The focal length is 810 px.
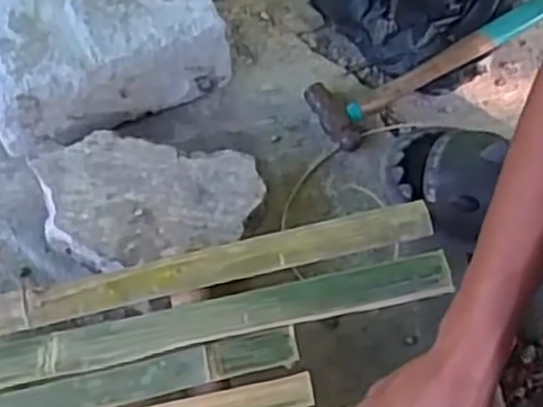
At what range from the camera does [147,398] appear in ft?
2.025

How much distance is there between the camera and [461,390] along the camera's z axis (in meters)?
0.484

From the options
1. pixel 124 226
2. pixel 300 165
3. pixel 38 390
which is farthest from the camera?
pixel 300 165

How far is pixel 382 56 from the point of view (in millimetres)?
853

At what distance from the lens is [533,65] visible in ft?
2.894

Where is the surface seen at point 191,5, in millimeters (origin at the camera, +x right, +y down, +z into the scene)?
(-76, -189, 782)

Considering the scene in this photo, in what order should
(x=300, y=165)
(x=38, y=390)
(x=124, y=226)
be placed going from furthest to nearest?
(x=300, y=165), (x=124, y=226), (x=38, y=390)

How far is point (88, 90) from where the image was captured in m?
0.767

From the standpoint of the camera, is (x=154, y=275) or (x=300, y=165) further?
(x=300, y=165)

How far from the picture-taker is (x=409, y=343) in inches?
27.80

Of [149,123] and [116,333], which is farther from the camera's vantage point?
[149,123]

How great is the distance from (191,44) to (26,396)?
34.9 cm

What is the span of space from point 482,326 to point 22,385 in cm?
35.5

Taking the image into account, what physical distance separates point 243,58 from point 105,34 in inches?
6.73

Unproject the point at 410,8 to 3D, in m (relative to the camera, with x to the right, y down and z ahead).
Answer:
(0.148, -0.208, 0.858)

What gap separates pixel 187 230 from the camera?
712mm

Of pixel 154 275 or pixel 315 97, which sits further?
pixel 315 97

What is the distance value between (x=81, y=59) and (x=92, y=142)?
0.076m

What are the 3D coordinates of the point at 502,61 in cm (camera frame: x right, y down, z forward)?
(25.6, -15.7, 88.3)

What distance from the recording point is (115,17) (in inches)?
30.33

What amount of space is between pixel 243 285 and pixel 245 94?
10.63 inches

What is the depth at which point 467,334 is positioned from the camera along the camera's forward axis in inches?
19.09

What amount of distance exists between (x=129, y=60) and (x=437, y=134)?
0.980ft
